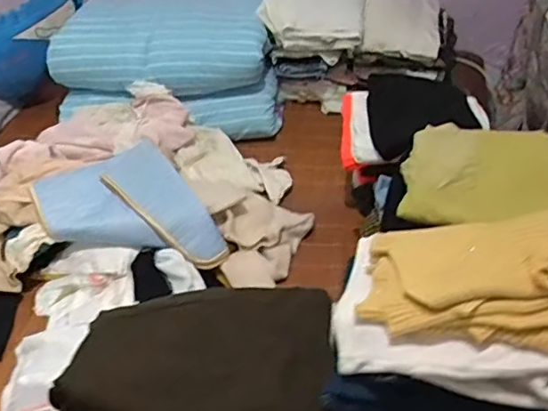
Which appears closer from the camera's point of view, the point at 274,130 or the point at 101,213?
the point at 101,213

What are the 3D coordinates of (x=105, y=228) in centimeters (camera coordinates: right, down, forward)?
(-37.1, 5.0, 121.2)

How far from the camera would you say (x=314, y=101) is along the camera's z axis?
71.11 inches

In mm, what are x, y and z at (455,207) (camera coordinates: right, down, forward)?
(298, 4, 900)

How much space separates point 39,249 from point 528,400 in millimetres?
1023

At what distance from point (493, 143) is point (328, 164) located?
677 millimetres

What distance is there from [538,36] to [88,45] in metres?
1.338

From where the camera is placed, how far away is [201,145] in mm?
1588

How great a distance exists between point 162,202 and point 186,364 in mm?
573

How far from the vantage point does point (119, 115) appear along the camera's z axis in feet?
5.584

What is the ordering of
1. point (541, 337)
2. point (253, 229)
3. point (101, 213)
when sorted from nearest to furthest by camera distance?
1. point (541, 337)
2. point (101, 213)
3. point (253, 229)

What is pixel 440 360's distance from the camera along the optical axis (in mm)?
626

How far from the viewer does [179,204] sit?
1.260 m

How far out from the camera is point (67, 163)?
1.398m

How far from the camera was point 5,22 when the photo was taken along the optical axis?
1.629 meters

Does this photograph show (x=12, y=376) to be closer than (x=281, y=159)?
Yes

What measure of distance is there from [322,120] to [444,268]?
1.075 metres

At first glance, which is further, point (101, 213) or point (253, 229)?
point (253, 229)

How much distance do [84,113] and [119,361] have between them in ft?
3.493

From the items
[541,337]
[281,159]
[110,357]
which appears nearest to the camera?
[541,337]

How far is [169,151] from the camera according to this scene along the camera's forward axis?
148.5cm

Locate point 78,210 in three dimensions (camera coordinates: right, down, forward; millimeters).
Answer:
(-437, 11, 1235)

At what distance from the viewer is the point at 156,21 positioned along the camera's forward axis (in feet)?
5.124
